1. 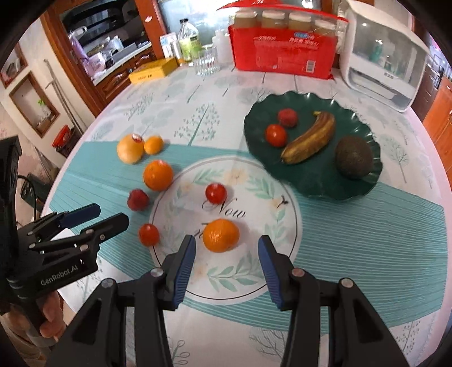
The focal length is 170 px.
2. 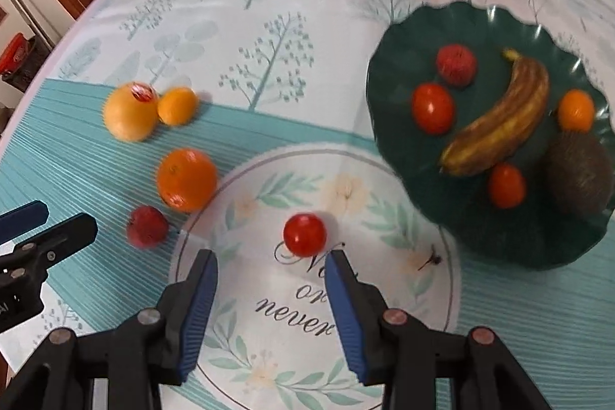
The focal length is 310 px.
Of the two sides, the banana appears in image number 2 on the right.
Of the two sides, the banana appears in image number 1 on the right.
